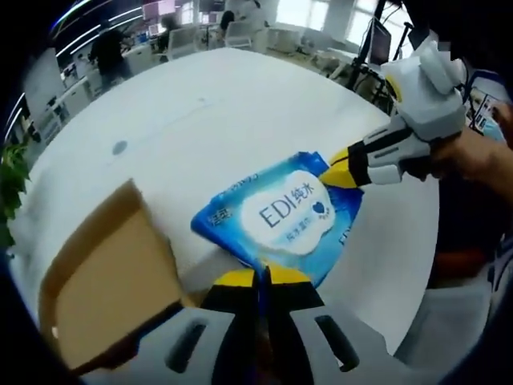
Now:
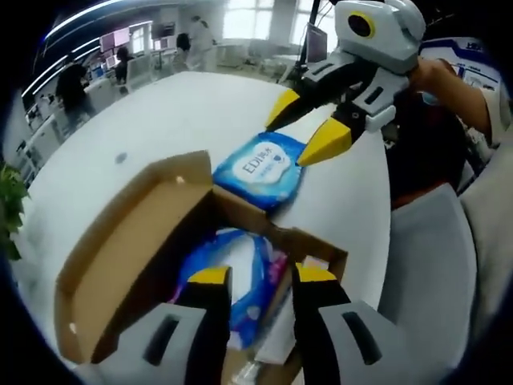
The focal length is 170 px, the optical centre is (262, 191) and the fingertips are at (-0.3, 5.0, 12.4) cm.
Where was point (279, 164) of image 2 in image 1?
[319, 221]
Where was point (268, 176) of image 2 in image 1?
[299, 240]
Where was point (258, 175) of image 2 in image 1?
[283, 234]
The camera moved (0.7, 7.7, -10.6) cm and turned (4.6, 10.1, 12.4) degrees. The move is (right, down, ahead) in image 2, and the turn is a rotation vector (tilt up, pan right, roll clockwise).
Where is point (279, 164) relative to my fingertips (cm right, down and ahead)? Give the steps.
In image 1: (319, 221)
Lens distortion: small
Without the rotation = (319, 221) rotated by (-4.6, -10.1, -12.4) degrees = (294, 224)
Shift in y = 224 - 164 = 60 px
Pixels from centre = 224 - 191 = 33 px
Depth = (focal length · move down - pixels from centre · move ahead) / shift = (170 · 7.7 - 33 · (-10.6)) / 60 = (1309 - (-349.8)) / 60 = 1658.8 / 60 = 27.6 cm
Right of the camera = (x - centre x) · depth / focal length = (279 - 262) · 27.6 / 170 = 2.8 cm
Down from the camera = (y - centre y) · depth / focal length = (164 - 191) · 27.6 / 170 = -4.4 cm
From the fingertips = (right, down, depth) - fingertips = (2.8, -4.4, 27.6) - (-0.3, 5.0, 12.4) = (3.1, -9.4, 15.2) cm
Between the fingers? no
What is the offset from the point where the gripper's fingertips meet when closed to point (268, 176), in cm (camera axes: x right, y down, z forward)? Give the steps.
In image 1: (299, 240)
Lens distortion: small
Without the rotation = (299, 240) rotated by (-4.6, -10.1, -12.4) degrees = (280, 248)
Shift in y = 248 - 176 = 72 px
Pixels from centre = 248 - 191 = 57 px
Depth = (focal length · move down - pixels from centre · move ahead) / shift = (170 · 7.7 - 57 · (-10.6)) / 72 = (1309 - (-604.2)) / 72 = 1913.2 / 72 = 26.6 cm
Right of the camera = (x - centre x) · depth / focal length = (268 - 262) · 26.6 / 170 = 0.9 cm
Down from the camera = (y - centre y) · depth / focal length = (176 - 191) · 26.6 / 170 = -2.3 cm
From the fingertips = (right, down, depth) - fingertips = (0.9, -2.3, 26.6) - (-0.3, 5.0, 12.4) = (1.2, -7.3, 14.2) cm
Between the fingers? no
